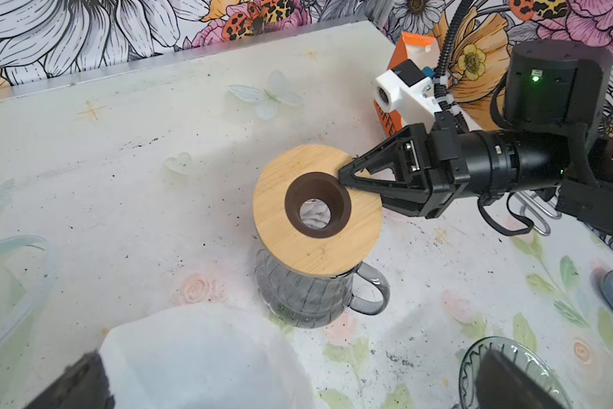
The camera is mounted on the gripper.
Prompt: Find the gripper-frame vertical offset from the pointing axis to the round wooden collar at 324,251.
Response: down: 12.6 cm

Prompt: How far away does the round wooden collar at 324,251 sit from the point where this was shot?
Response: 32.9 cm

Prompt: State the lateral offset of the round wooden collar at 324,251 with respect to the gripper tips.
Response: right: 2.9 cm

